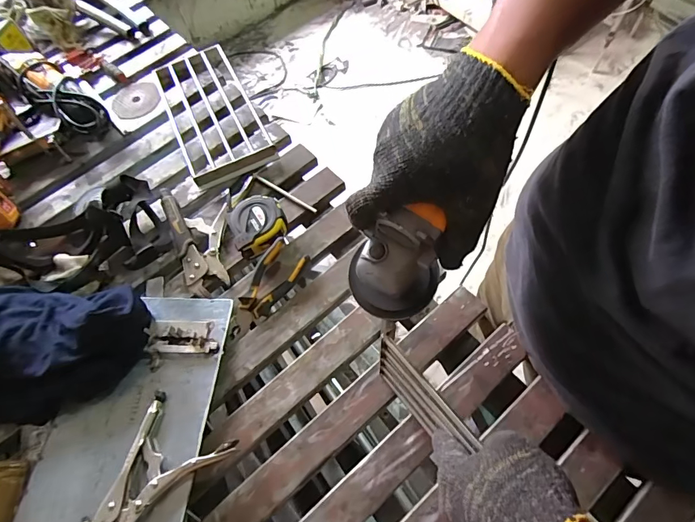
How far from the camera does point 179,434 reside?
506mm

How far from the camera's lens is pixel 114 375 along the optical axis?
21.02 inches

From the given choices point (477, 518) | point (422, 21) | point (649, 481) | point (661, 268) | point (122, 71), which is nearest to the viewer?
point (661, 268)

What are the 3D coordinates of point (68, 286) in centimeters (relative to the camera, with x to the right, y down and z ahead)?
(-40.6, 3.7, 59.7)

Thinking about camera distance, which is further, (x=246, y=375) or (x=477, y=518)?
(x=246, y=375)

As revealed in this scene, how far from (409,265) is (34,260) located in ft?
1.94

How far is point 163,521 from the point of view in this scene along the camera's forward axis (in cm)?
45.7

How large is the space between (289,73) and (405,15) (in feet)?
2.25

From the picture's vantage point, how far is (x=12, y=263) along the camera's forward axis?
2.025ft

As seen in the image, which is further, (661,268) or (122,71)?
(122,71)

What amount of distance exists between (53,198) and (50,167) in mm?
65

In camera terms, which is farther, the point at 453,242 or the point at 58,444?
the point at 58,444

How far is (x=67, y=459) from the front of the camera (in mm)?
498

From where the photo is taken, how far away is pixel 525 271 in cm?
39.6

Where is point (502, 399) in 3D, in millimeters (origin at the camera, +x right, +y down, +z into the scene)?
(205, 182, 542)

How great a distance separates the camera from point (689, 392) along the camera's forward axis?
0.27 metres

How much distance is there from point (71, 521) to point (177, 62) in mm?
791

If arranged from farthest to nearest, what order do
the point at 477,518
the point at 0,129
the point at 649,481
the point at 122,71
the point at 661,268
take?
the point at 122,71, the point at 0,129, the point at 649,481, the point at 477,518, the point at 661,268

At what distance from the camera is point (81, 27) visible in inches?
36.90

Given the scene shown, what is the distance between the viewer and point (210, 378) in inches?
21.36

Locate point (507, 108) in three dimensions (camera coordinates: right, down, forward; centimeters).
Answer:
(11.6, -11.0, 29.6)

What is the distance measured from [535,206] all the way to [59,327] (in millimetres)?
583

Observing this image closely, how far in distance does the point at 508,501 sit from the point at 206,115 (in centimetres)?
77.6
